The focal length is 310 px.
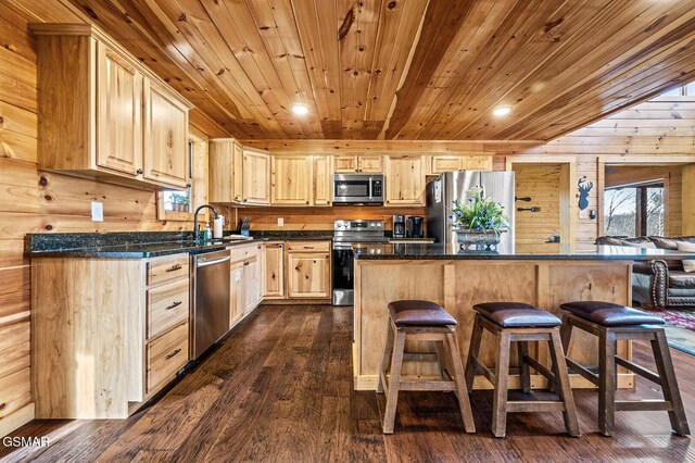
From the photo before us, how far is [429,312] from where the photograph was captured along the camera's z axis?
1601 millimetres

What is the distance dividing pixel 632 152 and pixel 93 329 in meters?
6.96

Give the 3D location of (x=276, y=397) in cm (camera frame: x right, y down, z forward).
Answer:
(-44, 103, 194)

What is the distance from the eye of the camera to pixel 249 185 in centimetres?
430

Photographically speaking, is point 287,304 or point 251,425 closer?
point 251,425

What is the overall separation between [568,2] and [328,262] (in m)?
3.38

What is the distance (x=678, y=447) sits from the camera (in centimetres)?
148

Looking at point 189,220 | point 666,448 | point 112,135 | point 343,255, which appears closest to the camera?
point 666,448

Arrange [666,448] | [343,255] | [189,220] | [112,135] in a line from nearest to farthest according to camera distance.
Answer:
[666,448] → [112,135] → [189,220] → [343,255]

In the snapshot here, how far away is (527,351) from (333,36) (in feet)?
7.91

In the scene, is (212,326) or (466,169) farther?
(466,169)

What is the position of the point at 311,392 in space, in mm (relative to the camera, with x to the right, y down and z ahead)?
(-232, 1026, 1989)

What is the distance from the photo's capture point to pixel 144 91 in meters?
2.17

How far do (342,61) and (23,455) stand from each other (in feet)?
9.83

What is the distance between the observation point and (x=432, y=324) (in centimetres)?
156

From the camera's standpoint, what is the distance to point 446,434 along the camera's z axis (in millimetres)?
1589

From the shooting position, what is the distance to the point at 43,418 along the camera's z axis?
1701 millimetres

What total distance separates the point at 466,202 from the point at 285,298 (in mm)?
2724

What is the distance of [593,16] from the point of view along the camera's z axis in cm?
199

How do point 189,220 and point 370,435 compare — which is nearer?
point 370,435

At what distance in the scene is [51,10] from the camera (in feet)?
5.96

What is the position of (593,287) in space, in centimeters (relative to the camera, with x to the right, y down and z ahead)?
(158, 36, 200)

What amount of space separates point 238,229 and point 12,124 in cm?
324
